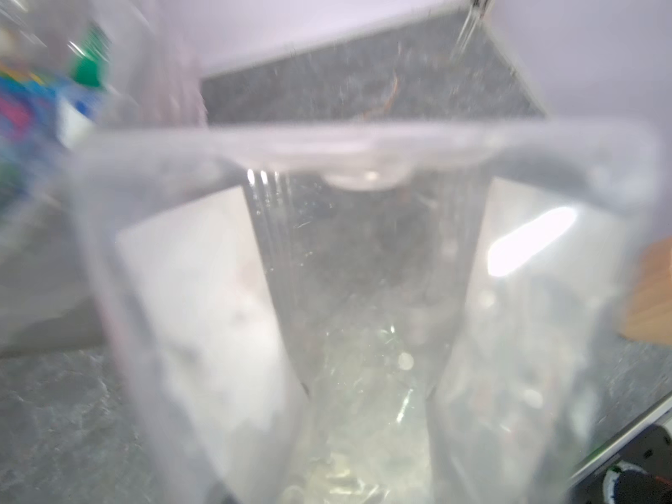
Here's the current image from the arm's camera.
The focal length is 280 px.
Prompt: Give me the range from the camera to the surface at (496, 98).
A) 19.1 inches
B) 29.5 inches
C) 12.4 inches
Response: A

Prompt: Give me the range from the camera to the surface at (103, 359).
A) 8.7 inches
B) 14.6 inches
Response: B

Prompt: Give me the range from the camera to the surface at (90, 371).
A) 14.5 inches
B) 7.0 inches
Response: A

